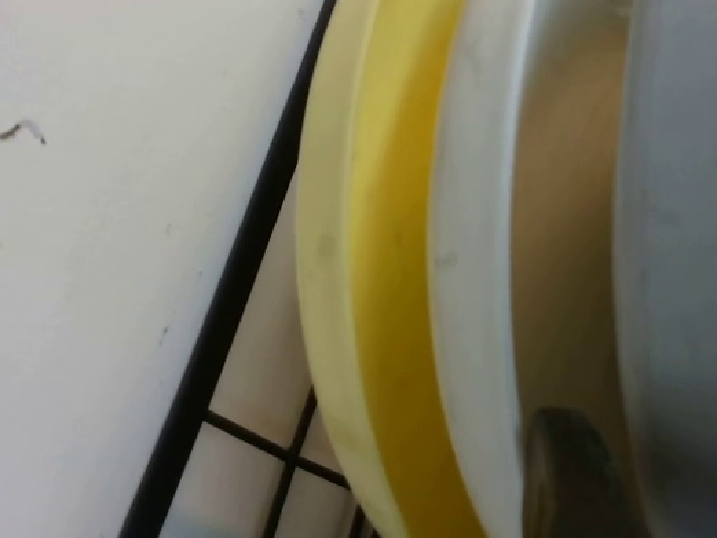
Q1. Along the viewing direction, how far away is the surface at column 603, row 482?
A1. 93 millimeters

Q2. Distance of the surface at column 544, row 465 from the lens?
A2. 96 millimeters

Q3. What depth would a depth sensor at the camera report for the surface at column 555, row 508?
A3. 87 millimeters

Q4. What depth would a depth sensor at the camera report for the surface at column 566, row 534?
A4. 82 millimeters

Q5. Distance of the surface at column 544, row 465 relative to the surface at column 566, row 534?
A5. 14 millimeters

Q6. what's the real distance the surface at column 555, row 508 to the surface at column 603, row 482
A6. 9 millimeters

